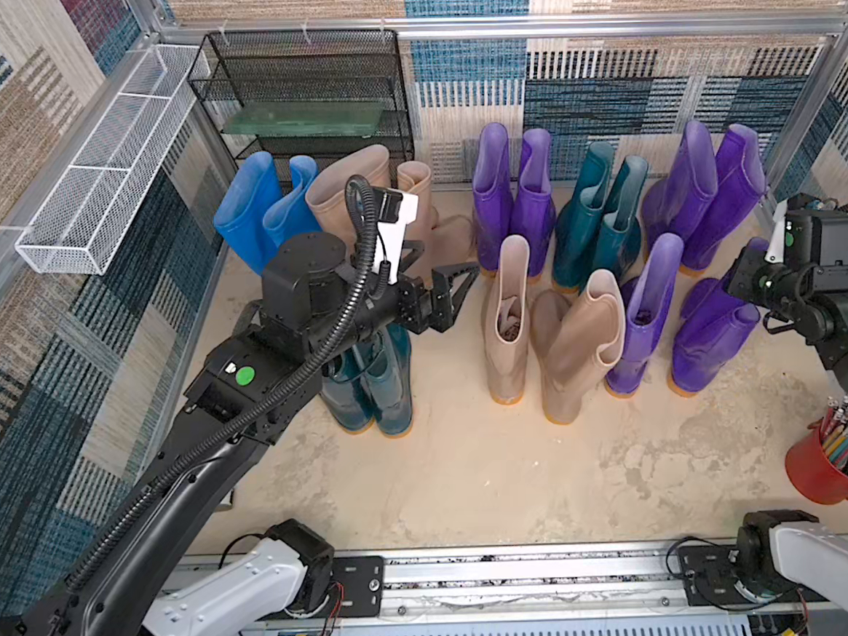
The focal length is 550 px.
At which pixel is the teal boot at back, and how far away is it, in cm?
(576, 222), 86.5 cm
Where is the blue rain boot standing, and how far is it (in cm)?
(250, 196), 84.2 cm
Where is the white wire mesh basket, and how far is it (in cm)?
(80, 225), 72.0 cm
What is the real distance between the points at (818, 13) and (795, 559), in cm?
85.8
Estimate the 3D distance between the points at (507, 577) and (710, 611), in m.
0.271
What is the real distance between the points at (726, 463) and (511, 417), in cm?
33.9
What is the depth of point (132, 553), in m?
0.392
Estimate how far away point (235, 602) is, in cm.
54.0
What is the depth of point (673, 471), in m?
0.847
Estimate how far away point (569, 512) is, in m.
0.815
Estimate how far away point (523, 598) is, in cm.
74.4
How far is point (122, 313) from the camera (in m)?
0.863
